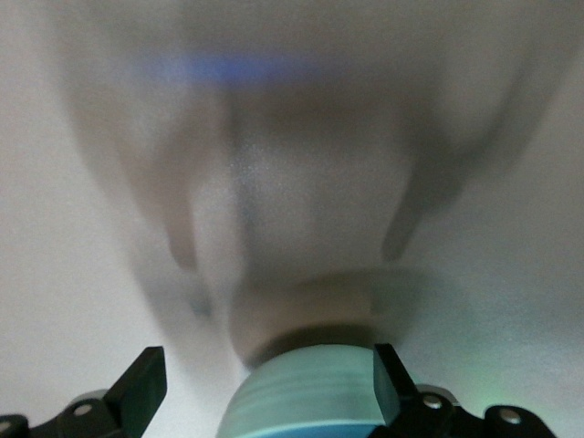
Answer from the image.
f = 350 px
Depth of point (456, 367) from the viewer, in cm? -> 24.5 cm or so.
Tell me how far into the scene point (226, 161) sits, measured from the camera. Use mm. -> About 131 mm.
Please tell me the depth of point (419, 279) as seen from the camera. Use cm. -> It's roughly 18.2 cm from the lens.
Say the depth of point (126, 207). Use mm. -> 143 mm.
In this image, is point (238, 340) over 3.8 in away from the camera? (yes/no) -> yes
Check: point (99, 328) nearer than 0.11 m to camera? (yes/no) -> no
